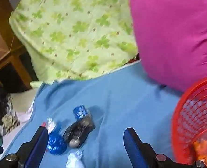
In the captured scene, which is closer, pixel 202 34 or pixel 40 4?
pixel 202 34

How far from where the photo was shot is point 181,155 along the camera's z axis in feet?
0.508

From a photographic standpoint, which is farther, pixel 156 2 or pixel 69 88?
pixel 69 88

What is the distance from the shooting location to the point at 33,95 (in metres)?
0.975

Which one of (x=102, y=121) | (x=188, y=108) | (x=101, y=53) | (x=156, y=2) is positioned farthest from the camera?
(x=101, y=53)

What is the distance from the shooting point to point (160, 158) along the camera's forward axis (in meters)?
0.078

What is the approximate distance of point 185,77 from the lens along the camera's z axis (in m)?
0.351

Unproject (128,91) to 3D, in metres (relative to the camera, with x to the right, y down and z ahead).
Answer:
(0.104, 0.030, 0.590)

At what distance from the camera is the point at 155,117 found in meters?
0.402

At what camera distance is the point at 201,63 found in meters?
0.292

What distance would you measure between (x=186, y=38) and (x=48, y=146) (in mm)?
512

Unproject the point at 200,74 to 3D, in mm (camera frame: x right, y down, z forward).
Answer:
(248, -25, 306)

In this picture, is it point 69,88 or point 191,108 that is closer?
point 191,108

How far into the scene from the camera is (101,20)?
1007 mm

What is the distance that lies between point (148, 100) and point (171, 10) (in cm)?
29.6

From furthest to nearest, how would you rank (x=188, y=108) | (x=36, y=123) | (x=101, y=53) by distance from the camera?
(x=101, y=53) → (x=36, y=123) → (x=188, y=108)

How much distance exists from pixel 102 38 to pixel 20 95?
2.624 ft

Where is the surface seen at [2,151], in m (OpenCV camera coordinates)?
(-0.217, 0.148, 0.230)

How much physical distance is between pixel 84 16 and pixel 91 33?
0.485 ft

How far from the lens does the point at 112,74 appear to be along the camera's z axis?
82.8cm

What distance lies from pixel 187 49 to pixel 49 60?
3.611 ft

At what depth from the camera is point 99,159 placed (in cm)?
34.2

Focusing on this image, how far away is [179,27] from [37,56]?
1164 millimetres
